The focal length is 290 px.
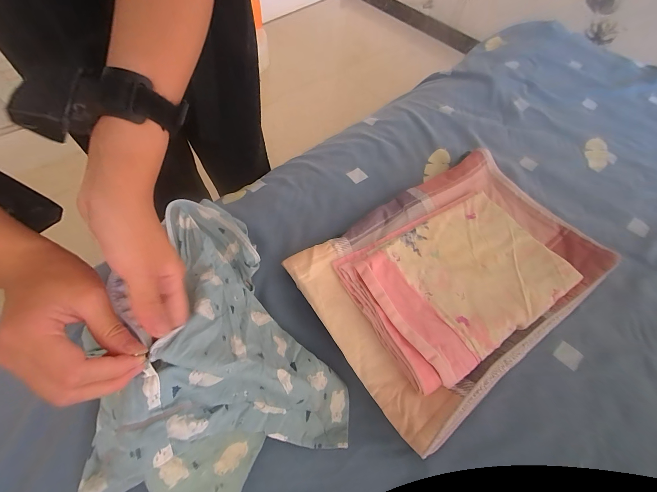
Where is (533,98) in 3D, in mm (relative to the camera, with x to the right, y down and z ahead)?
(477, -345, 668)

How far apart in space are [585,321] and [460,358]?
0.743ft

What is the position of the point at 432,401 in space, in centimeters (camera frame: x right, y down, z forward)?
(11.4, 17.1, 31.3)

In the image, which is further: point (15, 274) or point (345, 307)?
point (345, 307)

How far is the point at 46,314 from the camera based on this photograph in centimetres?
17.5

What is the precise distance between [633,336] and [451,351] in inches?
10.93

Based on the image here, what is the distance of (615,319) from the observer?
0.40 metres

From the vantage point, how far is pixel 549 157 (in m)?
0.57

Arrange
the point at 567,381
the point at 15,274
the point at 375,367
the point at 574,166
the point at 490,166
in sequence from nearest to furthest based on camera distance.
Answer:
the point at 15,274 < the point at 375,367 < the point at 567,381 < the point at 490,166 < the point at 574,166

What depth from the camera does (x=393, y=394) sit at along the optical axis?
1.015 ft

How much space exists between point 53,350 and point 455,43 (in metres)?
2.24

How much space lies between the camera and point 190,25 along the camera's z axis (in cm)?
22.4

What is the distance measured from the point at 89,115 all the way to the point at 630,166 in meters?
0.82

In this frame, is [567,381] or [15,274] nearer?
[15,274]

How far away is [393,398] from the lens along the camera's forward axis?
1.010ft

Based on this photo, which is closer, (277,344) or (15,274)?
(15,274)

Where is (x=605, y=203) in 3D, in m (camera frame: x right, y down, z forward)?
(0.491, -0.075, 0.509)

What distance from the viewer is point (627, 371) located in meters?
0.36

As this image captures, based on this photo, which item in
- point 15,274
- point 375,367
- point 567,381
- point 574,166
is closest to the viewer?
point 15,274

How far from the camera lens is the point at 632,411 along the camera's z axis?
333mm

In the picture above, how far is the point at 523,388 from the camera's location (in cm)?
35.9

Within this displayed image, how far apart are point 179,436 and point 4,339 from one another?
12.8cm

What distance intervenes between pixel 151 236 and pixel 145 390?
0.12 m
